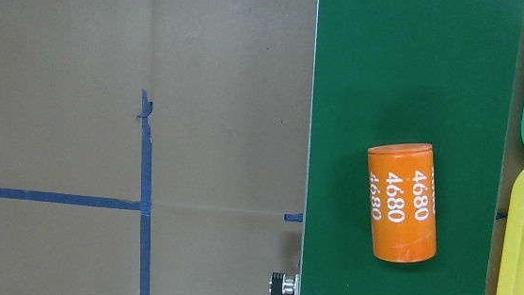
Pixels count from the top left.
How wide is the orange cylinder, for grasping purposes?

4.6 centimeters

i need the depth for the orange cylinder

30.9 centimeters

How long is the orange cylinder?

8.8 centimeters

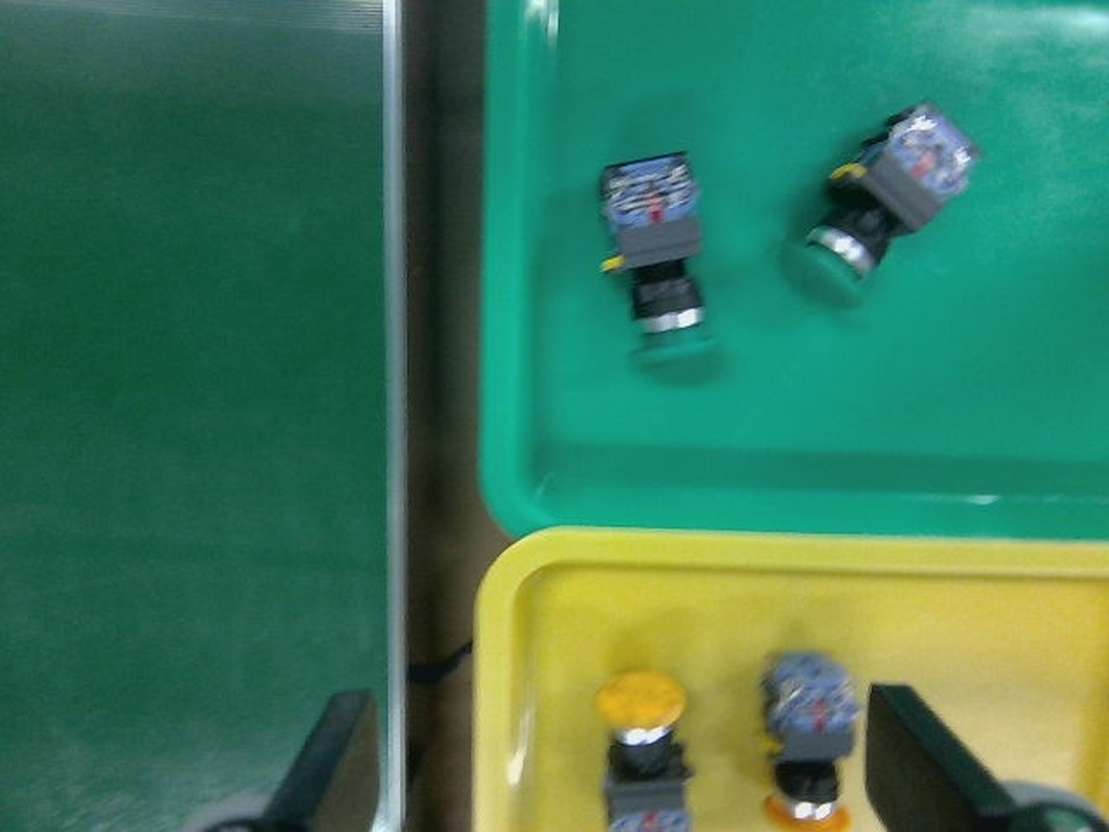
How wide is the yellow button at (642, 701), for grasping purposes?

3.8 centimeters

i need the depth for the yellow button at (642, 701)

34.7 centimeters

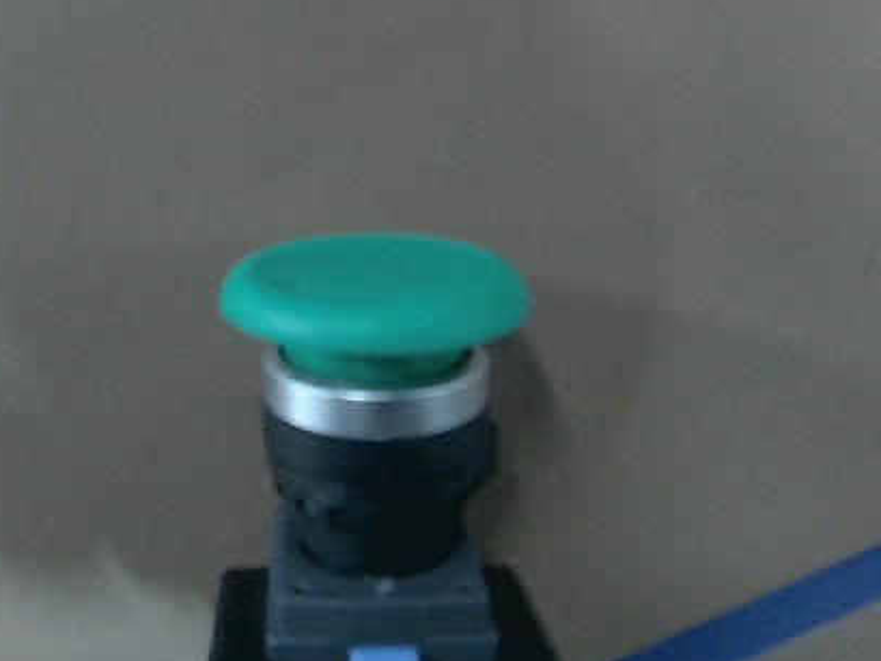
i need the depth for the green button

12.0 centimeters

